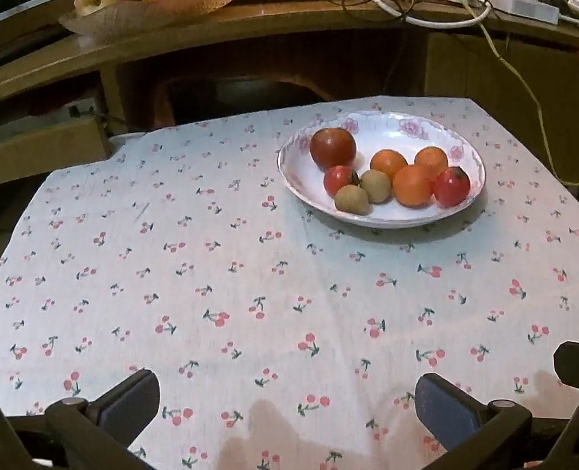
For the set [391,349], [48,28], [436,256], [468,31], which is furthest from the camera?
[48,28]

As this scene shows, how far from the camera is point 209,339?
0.255m

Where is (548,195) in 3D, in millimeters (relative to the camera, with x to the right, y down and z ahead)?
(252, -45, 341)

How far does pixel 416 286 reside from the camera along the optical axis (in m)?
0.275

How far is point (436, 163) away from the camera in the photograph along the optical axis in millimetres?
343

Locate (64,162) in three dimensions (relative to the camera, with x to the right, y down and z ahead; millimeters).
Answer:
(-278, -97, 451)

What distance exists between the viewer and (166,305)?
0.279 m

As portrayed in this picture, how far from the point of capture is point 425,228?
1.048ft

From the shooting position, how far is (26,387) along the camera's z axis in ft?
0.734

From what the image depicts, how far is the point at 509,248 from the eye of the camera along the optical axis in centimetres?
29.3

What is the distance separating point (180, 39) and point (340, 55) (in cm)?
26.7

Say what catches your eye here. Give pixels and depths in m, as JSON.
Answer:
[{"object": "cherry-print tablecloth", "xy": [229, 284], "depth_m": 0.291}, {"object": "wooden shelf", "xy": [229, 31], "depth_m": 0.419}, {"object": "dark red apple", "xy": [332, 147], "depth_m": 0.353}, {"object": "white flowered plate", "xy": [400, 221], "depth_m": 0.282}]

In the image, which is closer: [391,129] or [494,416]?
[494,416]

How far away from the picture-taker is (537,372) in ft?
0.689

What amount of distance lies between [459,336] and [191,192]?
0.268m

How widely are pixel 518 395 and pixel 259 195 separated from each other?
10.52 inches

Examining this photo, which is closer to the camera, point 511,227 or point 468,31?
point 511,227

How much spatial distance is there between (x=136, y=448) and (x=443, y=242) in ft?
0.853
